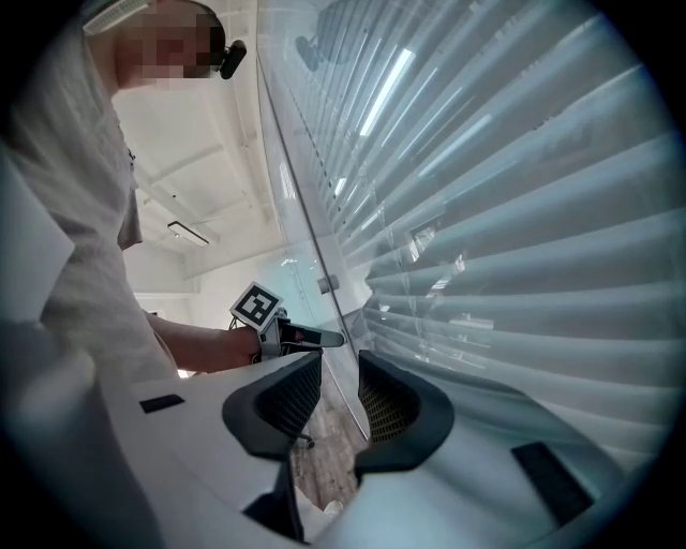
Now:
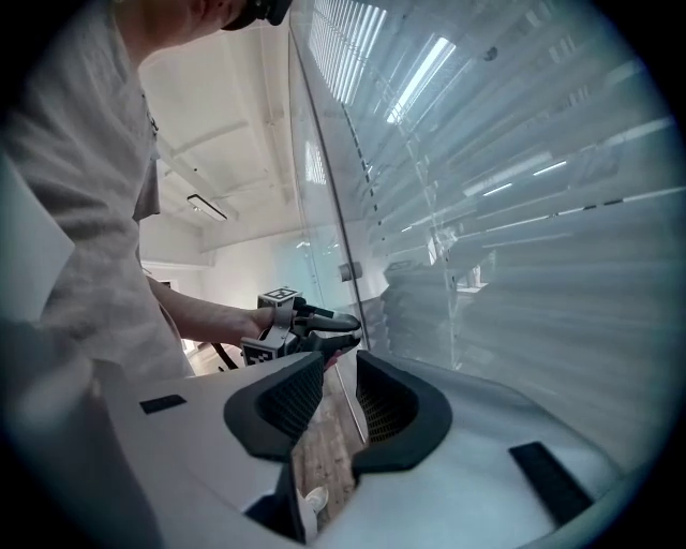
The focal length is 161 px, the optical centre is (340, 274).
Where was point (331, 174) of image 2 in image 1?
[300, 191]
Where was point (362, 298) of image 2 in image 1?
[345, 309]
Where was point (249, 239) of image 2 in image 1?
[232, 262]
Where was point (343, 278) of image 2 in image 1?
[322, 291]
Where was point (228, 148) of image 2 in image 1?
[205, 172]
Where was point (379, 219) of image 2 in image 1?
[352, 230]
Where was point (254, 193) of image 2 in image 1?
[234, 215]
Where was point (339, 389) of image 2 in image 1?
[341, 403]
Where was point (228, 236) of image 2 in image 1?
[211, 261]
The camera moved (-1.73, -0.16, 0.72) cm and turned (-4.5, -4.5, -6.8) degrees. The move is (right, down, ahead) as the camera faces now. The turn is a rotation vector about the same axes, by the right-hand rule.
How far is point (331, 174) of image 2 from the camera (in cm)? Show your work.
Same point in image 1: (300, 191)
Lens distortion: too large to triangulate
Estimated depth ≈ 28.1 cm
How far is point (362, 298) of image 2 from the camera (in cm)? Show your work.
Same point in image 1: (345, 309)
Lens distortion: small
Without the rotation = (345, 309) rotated by (4.5, 4.5, 6.8) degrees = (354, 297)
Disparity in x = 354 - 362 = -8 px, too small to triangulate
Estimated depth ≈ 28.7 cm
